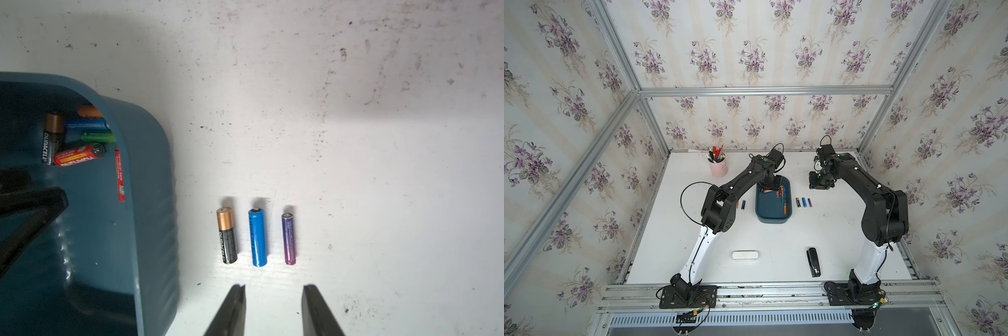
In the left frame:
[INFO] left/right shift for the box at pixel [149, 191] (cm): left: 8.9
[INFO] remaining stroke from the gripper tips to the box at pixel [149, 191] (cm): 7.2
